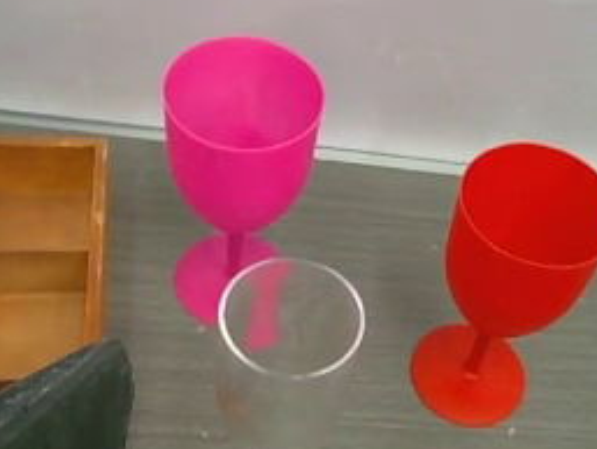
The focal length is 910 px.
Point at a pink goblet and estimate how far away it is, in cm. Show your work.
Position in the image: (242, 98)
Endpoints: (178, 183), (307, 175)
Size in the image = sqrt((307 - 178)**2 + (183 - 175)**2) = 129 px
Physical size ~ 6.8 cm
Distance = focal length * physical size / size in the image = 910 * 6.8 / 129 = 48.0 cm
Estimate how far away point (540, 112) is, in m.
0.676
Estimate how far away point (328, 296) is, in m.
0.357
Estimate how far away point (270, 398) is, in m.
0.331
